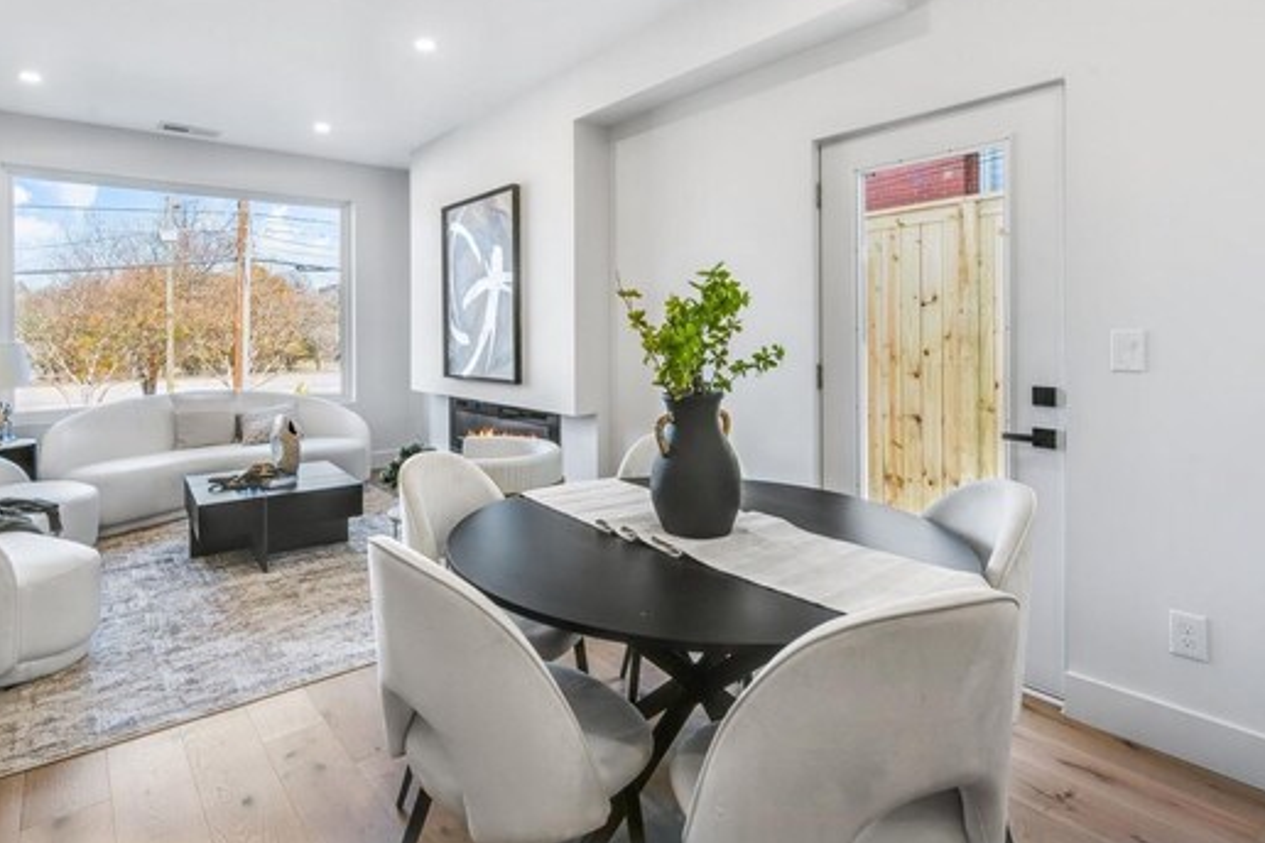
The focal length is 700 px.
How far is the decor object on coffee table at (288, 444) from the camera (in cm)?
399.8
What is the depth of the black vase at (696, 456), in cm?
170.6
